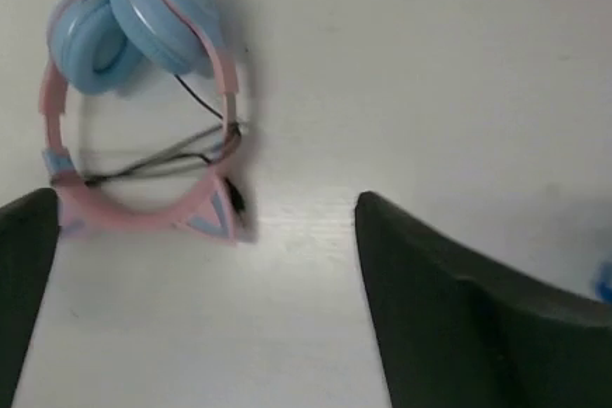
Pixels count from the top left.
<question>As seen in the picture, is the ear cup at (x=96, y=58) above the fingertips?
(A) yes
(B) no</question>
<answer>A</answer>
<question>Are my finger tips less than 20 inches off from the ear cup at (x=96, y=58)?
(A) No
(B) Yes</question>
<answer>B</answer>
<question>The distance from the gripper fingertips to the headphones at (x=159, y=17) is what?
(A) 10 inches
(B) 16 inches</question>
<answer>A</answer>
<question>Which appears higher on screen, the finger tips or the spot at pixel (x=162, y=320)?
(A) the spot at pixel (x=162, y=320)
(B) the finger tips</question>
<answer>B</answer>
